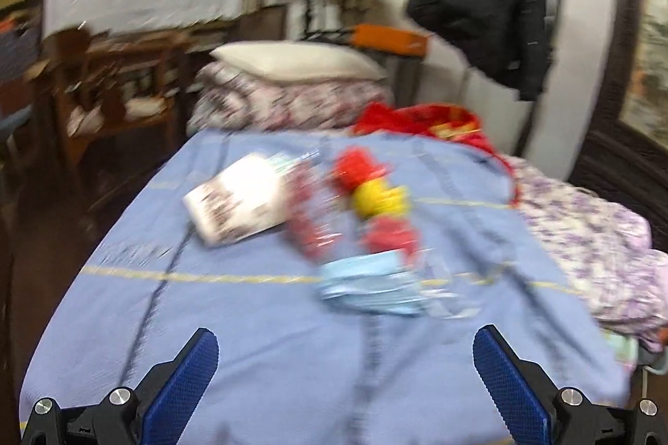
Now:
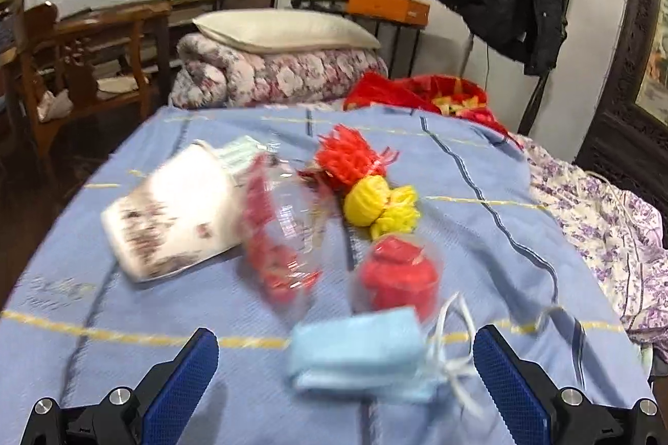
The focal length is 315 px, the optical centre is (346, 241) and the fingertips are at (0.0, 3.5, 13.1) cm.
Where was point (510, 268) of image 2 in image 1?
[477, 243]
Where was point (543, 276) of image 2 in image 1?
[500, 248]
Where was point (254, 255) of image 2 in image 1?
[293, 229]
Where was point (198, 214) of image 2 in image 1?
[256, 199]
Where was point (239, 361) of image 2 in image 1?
[283, 292]
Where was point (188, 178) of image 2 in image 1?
[249, 175]
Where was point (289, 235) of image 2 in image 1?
[316, 218]
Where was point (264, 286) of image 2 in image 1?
[300, 247]
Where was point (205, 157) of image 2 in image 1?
[258, 163]
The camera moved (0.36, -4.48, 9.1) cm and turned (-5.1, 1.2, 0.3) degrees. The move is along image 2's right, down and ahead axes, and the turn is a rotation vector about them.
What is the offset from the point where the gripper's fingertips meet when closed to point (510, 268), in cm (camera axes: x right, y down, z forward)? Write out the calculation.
Same point in image 1: (477, 243)
Lens distortion: significant, but it mostly cancels in the depth
Without the rotation = (477, 243) rotated by (5.1, -1.2, -0.3) degrees = (470, 214)
Disparity in y = 214 − 268 = -54 px
Pixels from centre = 214 − 241 = -27 px
Depth = (focal length × move down − pixels from centre × move ahead) ÷ disparity = (315 × (-4.48) − (-27) × 9.1) ÷ (-54) = (-1411.2 − (-245.7)) ÷ (-54) = -1165.5 ÷ (-54) = 21.6 cm
Right of the camera ≈ 12.5 cm
Down from the camera ≈ 2.0 cm
Offset = (right, down, depth) − fingertips = (12.5, 2.0, 21.6) − (0.0, 3.5, 13.1) = (12.5, -1.5, 8.5) cm
Between the fingers? no
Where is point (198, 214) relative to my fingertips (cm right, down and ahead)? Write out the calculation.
Same point in image 1: (256, 199)
Lens distortion: too large to triangulate
Estimated depth ≈ 17.2 cm
Right of the camera ≈ -8.8 cm
Down from the camera ≈ -1.6 cm
Offset = (right, down, depth) − fingertips = (-8.8, -1.6, 17.2) − (0.0, 3.5, 13.1) = (-8.8, -5.1, 4.1) cm
Between the fingers? no
